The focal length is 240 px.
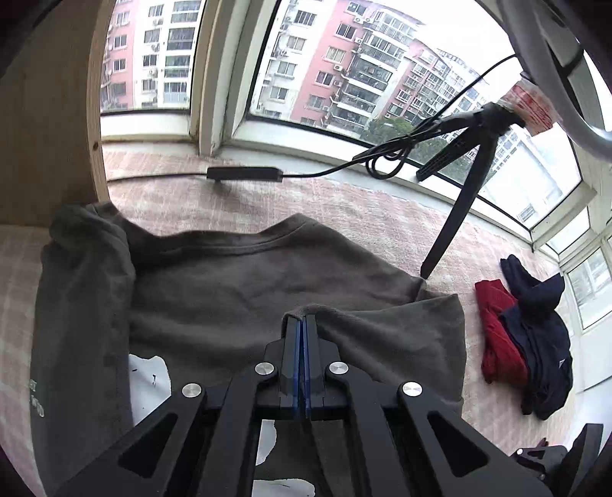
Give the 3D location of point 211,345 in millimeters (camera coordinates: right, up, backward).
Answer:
(-57, -54, -133)

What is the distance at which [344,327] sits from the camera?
151mm

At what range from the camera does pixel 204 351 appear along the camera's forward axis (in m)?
0.13

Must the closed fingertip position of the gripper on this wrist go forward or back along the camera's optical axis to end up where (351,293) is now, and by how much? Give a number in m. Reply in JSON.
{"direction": "forward", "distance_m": 0.053}

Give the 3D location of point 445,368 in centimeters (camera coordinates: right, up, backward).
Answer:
(12.1, -9.3, -15.6)

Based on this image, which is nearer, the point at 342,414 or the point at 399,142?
the point at 342,414

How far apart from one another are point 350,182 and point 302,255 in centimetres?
13.6

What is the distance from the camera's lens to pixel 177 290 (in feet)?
0.46

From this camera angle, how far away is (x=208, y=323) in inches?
5.49

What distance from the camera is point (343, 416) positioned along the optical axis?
0.204 ft

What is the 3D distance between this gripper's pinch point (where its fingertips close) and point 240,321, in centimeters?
4.5

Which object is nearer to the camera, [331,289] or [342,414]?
[342,414]

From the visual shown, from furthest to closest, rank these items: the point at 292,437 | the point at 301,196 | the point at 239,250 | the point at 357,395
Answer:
the point at 301,196 > the point at 239,250 > the point at 292,437 > the point at 357,395

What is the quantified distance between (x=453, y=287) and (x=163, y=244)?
29.5cm

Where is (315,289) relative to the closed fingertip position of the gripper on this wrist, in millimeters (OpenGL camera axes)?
(10, 12, -47)

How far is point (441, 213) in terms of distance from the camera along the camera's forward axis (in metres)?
0.31

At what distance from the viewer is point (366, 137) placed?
0.30 m

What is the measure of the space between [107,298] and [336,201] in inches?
8.83

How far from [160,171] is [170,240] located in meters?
0.11

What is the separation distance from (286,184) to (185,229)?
0.369 feet

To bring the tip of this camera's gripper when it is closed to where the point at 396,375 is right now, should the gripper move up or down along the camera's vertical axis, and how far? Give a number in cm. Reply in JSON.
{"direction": "down", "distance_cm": 5.0}

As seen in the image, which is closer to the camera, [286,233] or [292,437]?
[292,437]

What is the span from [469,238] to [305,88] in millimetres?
330

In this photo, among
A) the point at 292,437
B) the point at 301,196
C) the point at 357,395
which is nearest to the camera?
the point at 357,395

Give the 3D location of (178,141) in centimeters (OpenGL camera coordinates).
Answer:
(-14.7, 13.9, -22.4)

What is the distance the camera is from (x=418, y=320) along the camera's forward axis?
0.562 feet

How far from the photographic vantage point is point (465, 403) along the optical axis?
16.3 cm
